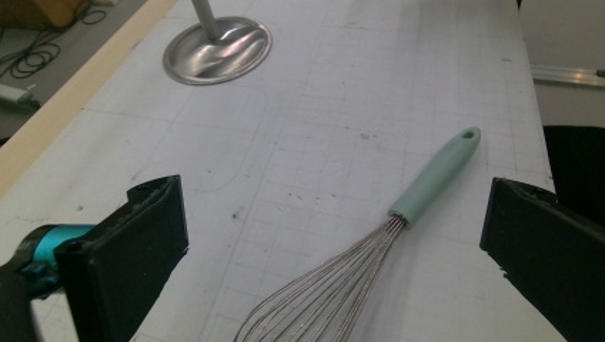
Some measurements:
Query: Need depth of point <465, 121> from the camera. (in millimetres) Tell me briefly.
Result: The distance from the camera to point <465, 121> is 310mm.
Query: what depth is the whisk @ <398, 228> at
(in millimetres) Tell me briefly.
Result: The whisk @ <398, 228> sits 240mm from the camera.
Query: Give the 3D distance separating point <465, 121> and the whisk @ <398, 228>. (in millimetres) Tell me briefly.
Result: The vector from point <465, 121> to the whisk @ <398, 228> has a length of 148mm.
